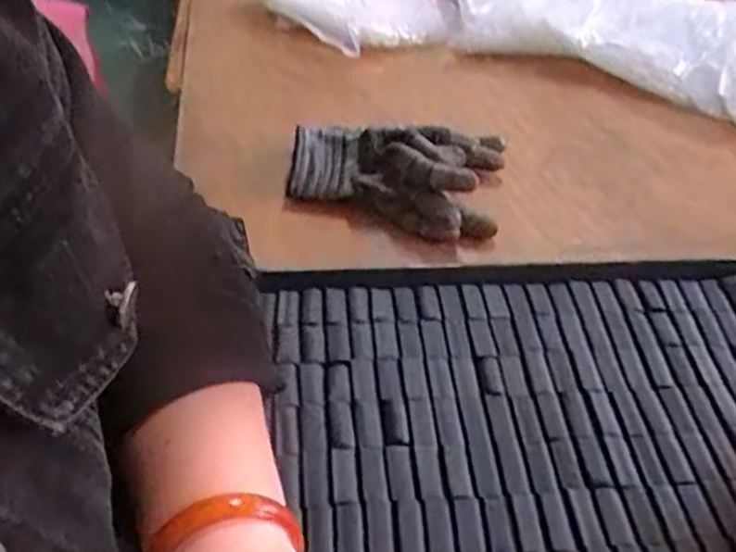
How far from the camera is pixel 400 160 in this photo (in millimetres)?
556

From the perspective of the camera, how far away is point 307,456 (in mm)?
392

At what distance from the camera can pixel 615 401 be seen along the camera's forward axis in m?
0.430

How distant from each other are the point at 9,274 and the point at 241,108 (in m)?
0.478

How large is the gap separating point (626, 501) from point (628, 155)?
0.383m

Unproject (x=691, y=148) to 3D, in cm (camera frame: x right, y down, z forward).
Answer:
(29.7, -11.7, 67.3)

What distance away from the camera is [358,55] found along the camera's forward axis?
2.457 ft

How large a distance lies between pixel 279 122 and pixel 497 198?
0.658 feet

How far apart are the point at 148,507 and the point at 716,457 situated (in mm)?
296

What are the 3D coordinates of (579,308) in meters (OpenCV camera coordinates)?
(0.140, 0.022, 0.485)

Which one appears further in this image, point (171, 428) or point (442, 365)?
point (442, 365)

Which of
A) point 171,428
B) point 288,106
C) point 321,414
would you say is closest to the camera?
point 171,428

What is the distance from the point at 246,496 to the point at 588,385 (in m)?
0.237

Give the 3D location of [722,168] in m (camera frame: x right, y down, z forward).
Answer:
(0.309, -0.094, 0.638)

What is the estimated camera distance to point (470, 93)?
72.3cm

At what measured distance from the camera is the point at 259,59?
2.520 feet

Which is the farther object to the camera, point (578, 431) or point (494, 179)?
point (494, 179)

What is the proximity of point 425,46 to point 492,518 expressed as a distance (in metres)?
0.538

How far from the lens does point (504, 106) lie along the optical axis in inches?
27.50

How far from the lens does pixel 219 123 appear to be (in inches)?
25.89

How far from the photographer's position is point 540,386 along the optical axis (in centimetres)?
43.1

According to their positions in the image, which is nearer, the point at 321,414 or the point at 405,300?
the point at 321,414

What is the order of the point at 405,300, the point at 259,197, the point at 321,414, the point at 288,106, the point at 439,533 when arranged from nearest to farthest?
1. the point at 439,533
2. the point at 321,414
3. the point at 405,300
4. the point at 259,197
5. the point at 288,106
